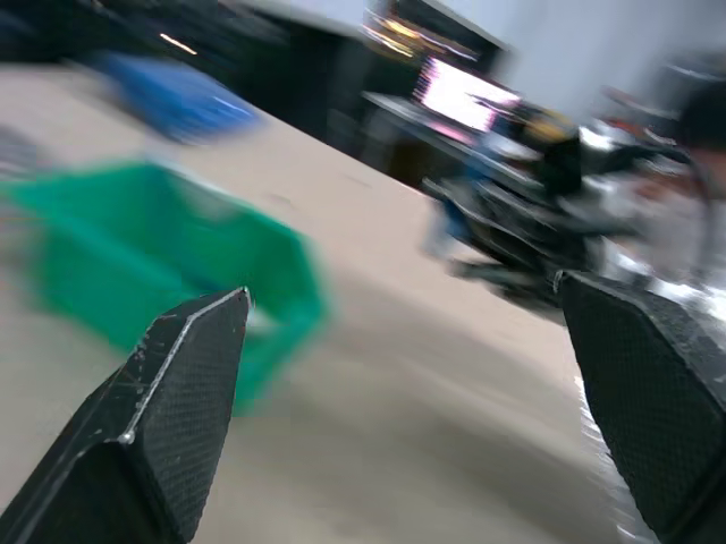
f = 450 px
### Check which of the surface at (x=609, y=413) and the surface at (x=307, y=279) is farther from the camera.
Comparing the surface at (x=609, y=413) with the surface at (x=307, y=279), the object at greater depth is the surface at (x=307, y=279).

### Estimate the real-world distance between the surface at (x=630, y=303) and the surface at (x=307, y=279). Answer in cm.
A straight line from the surface at (x=630, y=303) to the surface at (x=307, y=279) would be 26.2 centimetres long.

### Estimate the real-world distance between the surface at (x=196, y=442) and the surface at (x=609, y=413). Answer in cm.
The actual distance between the surface at (x=196, y=442) and the surface at (x=609, y=413) is close to 7.1 centimetres.

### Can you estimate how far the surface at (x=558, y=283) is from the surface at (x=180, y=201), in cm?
distance from the surface at (x=180, y=201) to the surface at (x=558, y=283) is roughly 30.0 centimetres

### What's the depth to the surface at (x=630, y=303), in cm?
Looking through the camera, the surface at (x=630, y=303) is about 7.5 centimetres away.

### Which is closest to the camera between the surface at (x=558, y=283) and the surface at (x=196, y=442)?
In the comparison between the surface at (x=558, y=283) and the surface at (x=196, y=442), the closer to the camera is the surface at (x=196, y=442).

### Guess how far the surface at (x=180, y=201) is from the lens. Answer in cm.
The z-distance from the camera to the surface at (x=180, y=201) is 33.5 centimetres.

